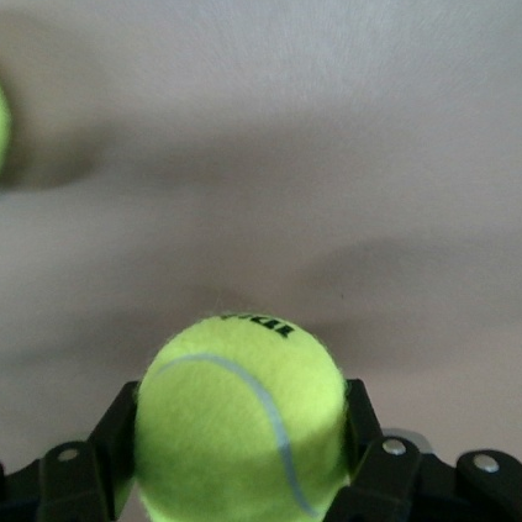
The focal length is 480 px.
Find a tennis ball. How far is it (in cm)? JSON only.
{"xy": [241, 414], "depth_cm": 12.5}
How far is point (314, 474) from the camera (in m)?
0.126
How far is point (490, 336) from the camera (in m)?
0.216
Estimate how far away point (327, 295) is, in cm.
20.9
